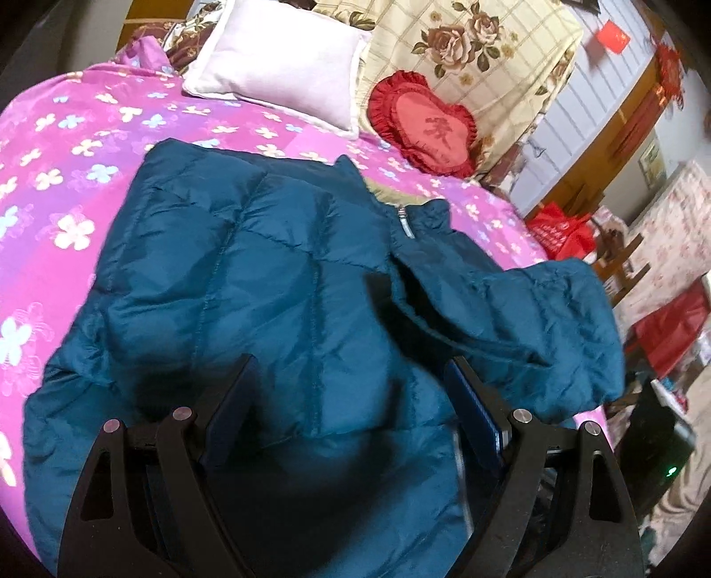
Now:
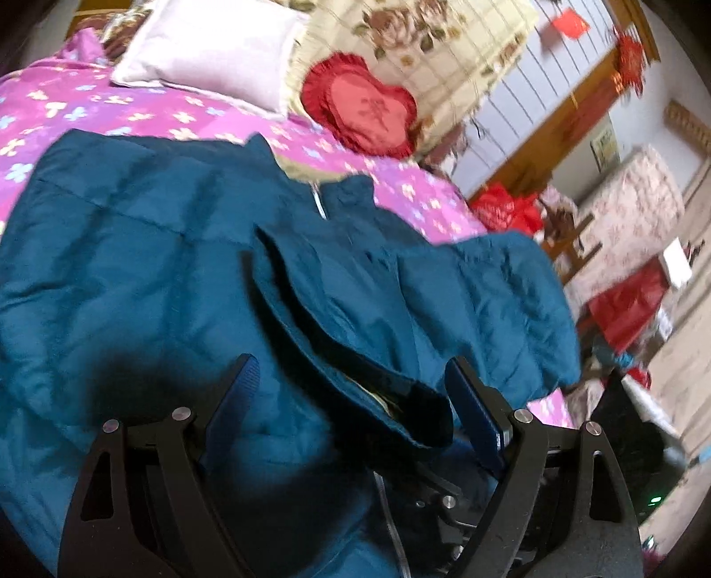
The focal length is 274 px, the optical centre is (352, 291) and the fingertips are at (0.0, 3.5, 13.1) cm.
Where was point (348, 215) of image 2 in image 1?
[432, 238]
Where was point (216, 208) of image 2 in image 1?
[336, 231]
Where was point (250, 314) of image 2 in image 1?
[378, 329]
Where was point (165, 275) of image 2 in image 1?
[300, 291]
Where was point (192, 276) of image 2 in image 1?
[323, 293]
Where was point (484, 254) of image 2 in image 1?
[550, 279]
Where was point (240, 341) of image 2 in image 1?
[372, 352]
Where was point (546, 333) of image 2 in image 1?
[598, 354]
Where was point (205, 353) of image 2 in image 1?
[344, 363]
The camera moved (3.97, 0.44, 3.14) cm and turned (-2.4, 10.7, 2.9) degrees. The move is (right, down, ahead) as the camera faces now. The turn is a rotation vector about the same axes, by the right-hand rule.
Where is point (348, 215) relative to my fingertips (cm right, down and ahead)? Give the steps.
Match in image 1: (432, 238)
Lens distortion: too large to triangulate
Depth by eye: about 30.8 cm
Right of the camera: about -0.4 cm
Down from the camera: about -8.7 cm
From the fingertips = (right, down, depth) - fingertips = (-0.4, -8.7, 30.8) - (0.0, 3.5, 13.1) = (-0.4, -12.2, 17.7) cm
Would closing now pinch that exact spot? no
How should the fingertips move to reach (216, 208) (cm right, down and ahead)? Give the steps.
Match in image 1: (336, 231)
Lens distortion: too large to triangulate
Depth by eye: about 16.5 cm
Right of the camera: about -9.3 cm
Down from the camera: about -5.7 cm
From the fingertips = (right, down, depth) - fingertips = (-9.3, -5.7, 16.5) - (0.0, 3.5, 13.1) = (-9.3, -9.2, 3.4) cm
Would closing now pinch that exact spot? no
